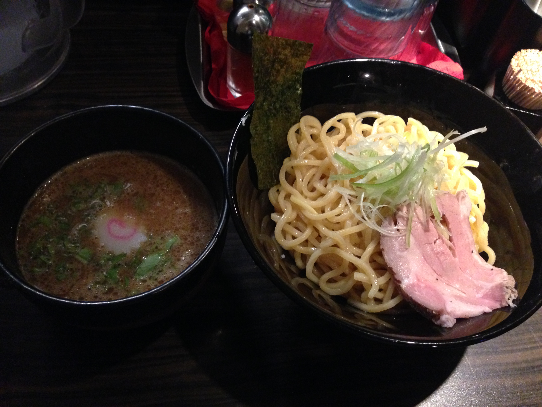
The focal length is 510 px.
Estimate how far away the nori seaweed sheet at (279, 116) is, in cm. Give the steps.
Edge pixels: (285, 38), (259, 189)
Physical size ≈ 11.2 cm
Size in pixels = √((285 − 259)² + (189 − 38)²) = 153 px
Distance from the camera = focal length × physical size ÷ size in pixels = 510 × 11.2 ÷ 153 = 37.3 cm
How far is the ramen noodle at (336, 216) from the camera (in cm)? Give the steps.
Edge pixels: (269, 199), (484, 199)
Physical size ≈ 16.5 cm
Size in pixels = 484 − 269 = 215 px
Distance from the camera = focal length × physical size ÷ size in pixels = 510 × 16.5 ÷ 215 = 39.1 cm
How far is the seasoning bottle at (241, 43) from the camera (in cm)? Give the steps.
Edge pixels: (249, 0), (249, 92)
Physical size ≈ 9.2 cm
Size in pixels = 92 − 0 = 92 px
Distance from the camera = focal length × physical size ÷ size in pixels = 510 × 9.2 ÷ 92 = 51.0 cm
